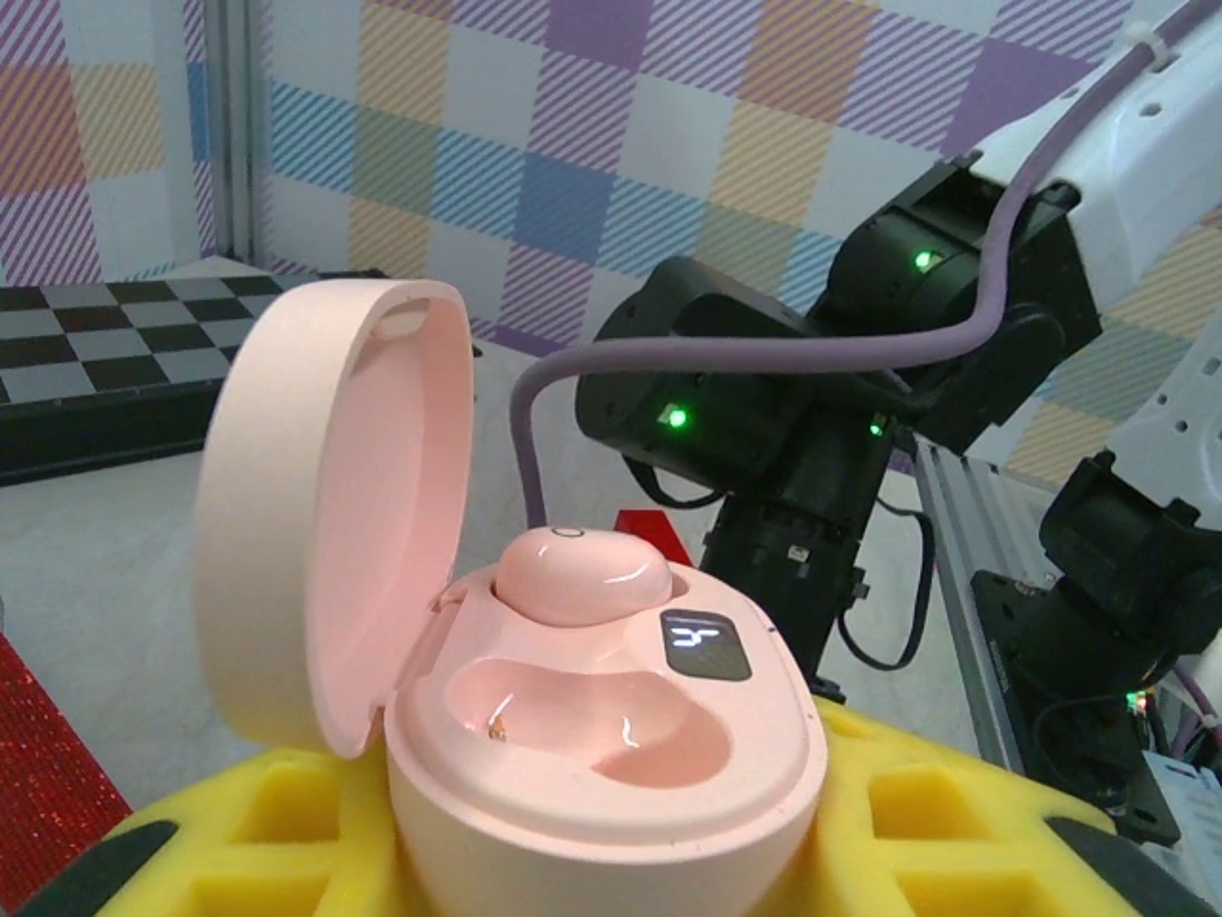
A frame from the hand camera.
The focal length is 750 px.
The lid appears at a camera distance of 84 millimeters.
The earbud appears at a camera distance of 85 millimeters.
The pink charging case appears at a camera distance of 66 millimeters.
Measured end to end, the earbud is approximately 21 millimeters.
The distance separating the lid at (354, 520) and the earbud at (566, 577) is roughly 25 millimeters.
